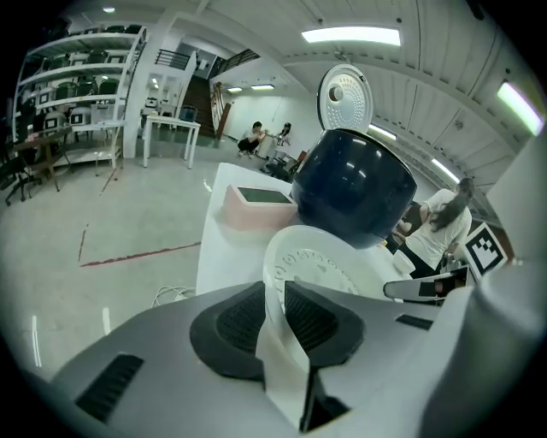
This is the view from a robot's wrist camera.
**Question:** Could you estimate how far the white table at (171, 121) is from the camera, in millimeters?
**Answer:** ~1227 mm

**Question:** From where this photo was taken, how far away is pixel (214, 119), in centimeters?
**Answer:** ~361.2 cm

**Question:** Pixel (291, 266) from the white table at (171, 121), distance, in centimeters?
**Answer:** ~226.7 cm

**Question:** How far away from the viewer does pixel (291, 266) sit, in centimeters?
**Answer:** ~14.8 cm

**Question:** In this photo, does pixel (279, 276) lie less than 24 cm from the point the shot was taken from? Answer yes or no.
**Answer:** yes

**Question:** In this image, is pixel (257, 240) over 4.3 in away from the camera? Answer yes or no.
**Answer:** yes

